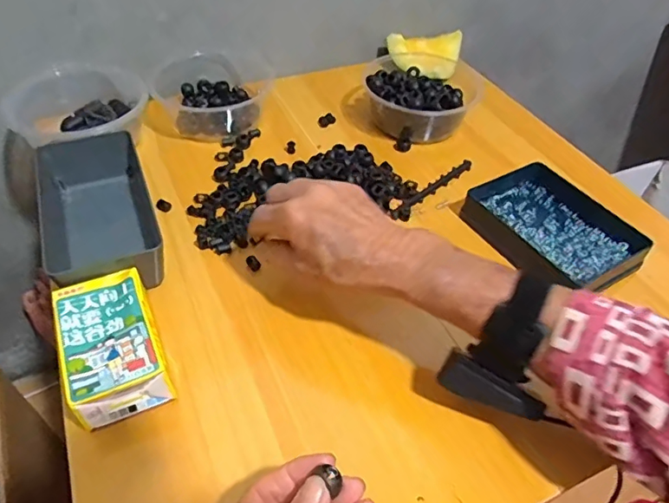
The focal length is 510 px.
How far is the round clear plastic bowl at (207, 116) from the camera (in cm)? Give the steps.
Edge pixels: (149, 85), (271, 85)
Physical size ~ 15.1 cm
Size in pixels = 271 - 149 = 122 px
Distance from the camera = focal length * physical size / size in pixels = 510 * 15.1 / 122 = 63.1 cm
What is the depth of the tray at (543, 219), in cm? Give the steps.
Edge pixels: (481, 184), (620, 280)
Physical size ~ 16.8 cm
Size in pixels = sqrt((620 - 481)**2 + (280 - 184)**2) = 169 px
Distance from the camera = focal length * physical size / size in pixels = 510 * 16.8 / 169 = 50.7 cm
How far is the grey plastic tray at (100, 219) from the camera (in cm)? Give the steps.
Edge pixels: (99, 135), (99, 276)
Physical size ~ 13.1 cm
Size in pixels = 276 - 135 = 141 px
Distance from the camera = focal length * physical size / size in pixels = 510 * 13.1 / 141 = 47.4 cm
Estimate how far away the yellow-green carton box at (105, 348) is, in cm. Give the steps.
Edge pixels: (86, 280), (125, 418)
Physical size ~ 10.7 cm
Size in pixels = sqrt((125 - 86)**2 + (418 - 280)**2) = 143 px
Distance from the camera = focal length * physical size / size in pixels = 510 * 10.7 / 143 = 38.2 cm
